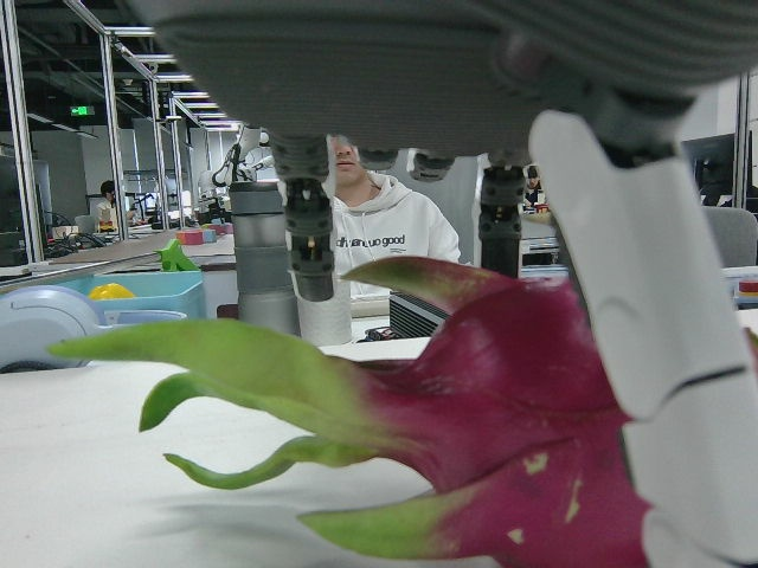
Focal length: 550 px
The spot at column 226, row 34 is 15.2 cm above the table.
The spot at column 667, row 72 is 14.1 cm above the table.
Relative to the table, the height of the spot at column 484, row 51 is 14.7 cm.
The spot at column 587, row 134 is 13.5 cm above the table.
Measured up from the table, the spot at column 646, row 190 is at 12.7 cm.
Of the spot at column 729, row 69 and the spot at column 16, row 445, the spot at column 729, row 69 is higher.
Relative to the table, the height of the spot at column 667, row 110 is 13.7 cm.
